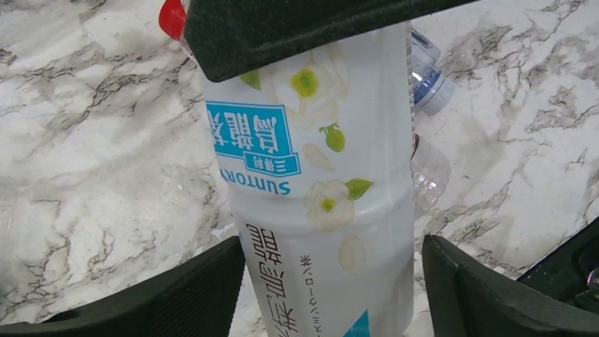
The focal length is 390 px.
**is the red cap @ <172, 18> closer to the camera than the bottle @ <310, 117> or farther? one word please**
farther

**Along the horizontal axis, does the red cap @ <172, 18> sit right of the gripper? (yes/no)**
no

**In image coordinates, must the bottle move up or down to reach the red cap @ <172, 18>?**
up

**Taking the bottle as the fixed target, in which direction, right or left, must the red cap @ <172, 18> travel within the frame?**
right

